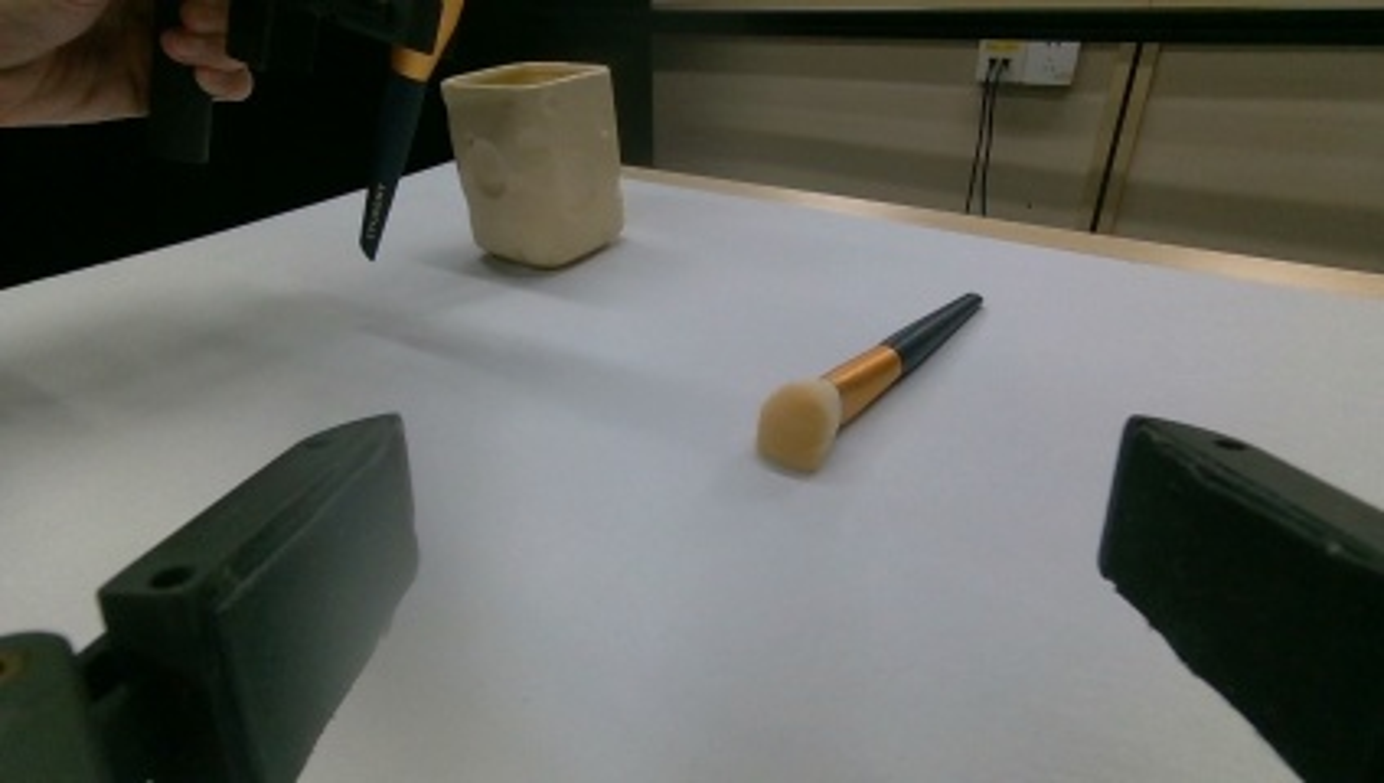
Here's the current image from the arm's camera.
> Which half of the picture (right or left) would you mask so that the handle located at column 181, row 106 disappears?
left
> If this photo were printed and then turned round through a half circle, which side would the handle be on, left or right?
right
